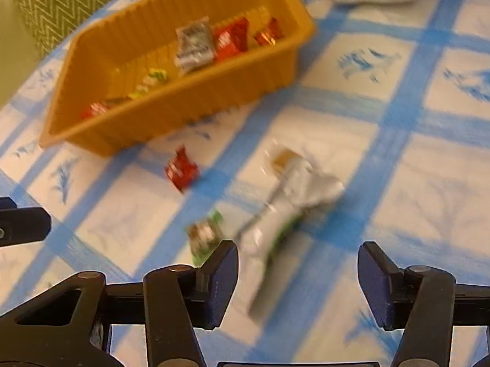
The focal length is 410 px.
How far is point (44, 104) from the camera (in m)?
0.501
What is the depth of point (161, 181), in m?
0.348
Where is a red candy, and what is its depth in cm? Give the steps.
Position in the image: (230, 41)
Endpoints: (214, 46), (247, 33)
Size in the image = sqrt((247 - 214)^2 + (46 - 33)^2) = 35 px
Physical size: about 3.7 cm
Distance = focal length * physical size / size in the image = 410 * 3.7 / 35 = 43.3 cm
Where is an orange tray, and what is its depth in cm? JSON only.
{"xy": [111, 56], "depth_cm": 48.1}
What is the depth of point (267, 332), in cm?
23.9
